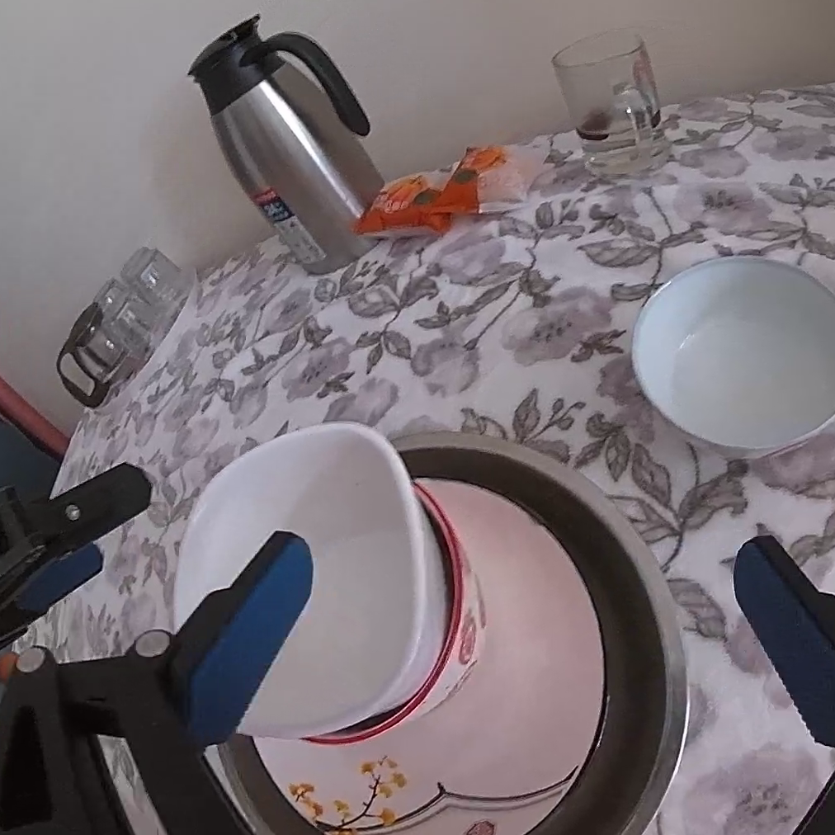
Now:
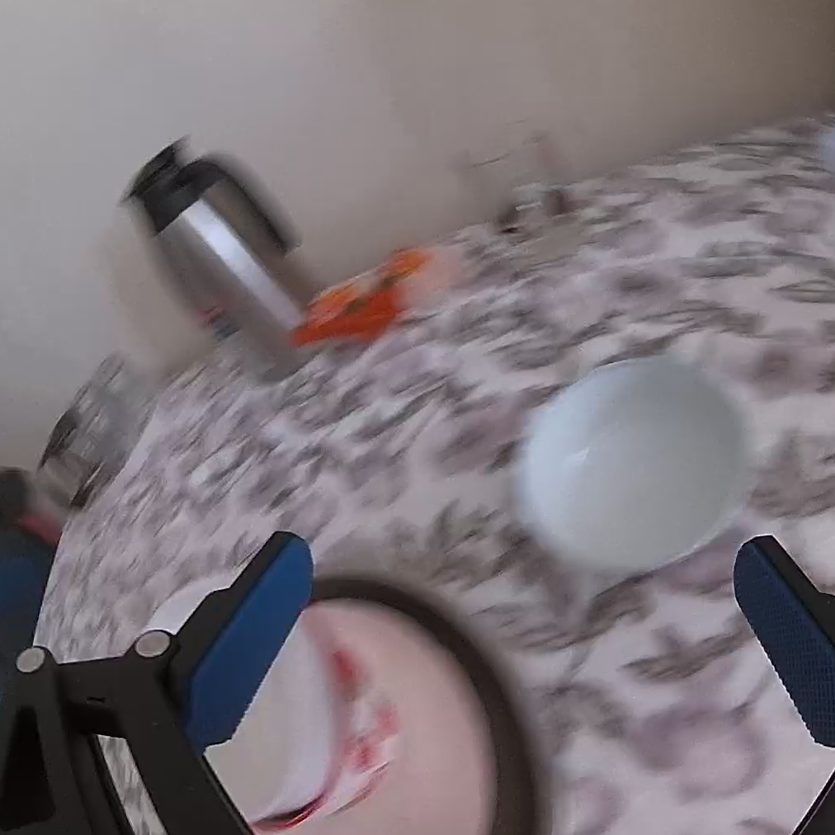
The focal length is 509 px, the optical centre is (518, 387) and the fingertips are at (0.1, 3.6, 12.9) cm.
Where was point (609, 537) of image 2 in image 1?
[717, 421]
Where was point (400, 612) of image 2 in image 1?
[489, 491]
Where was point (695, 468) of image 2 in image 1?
[799, 366]
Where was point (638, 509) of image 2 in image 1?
[743, 400]
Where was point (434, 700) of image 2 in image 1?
[535, 583]
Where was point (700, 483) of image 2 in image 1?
[811, 378]
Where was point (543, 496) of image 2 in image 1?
[649, 373]
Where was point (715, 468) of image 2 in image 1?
[820, 367]
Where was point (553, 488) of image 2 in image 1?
[659, 368]
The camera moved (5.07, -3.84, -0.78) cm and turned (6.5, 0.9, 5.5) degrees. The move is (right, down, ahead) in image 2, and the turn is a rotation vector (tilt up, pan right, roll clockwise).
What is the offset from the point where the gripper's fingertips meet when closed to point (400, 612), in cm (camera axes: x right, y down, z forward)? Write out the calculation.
Same point in image 1: (489, 491)
Lens distortion: too large to triangulate
Depth ≈ 22.2 cm
Right of the camera ≈ -5.6 cm
Down from the camera ≈ 10.8 cm
Offset = (right, down, depth) − fingertips = (-5.6, 10.8, 22.2) − (0.1, 3.6, 12.9) = (-5.7, 7.2, 9.3) cm
Would the fingertips close on that exact spot? no
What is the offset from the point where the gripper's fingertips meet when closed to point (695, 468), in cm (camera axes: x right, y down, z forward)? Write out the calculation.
Same point in image 1: (799, 366)
Lens distortion: too large to triangulate
Depth ≈ 24.5 cm
Right of the camera ≈ 9.0 cm
Down from the camera ≈ 4.1 cm
Offset = (right, down, depth) − fingertips = (9.0, 4.1, 24.5) − (0.1, 3.6, 12.9) = (8.9, 0.5, 11.6) cm
Would the fingertips close on that exact spot? no
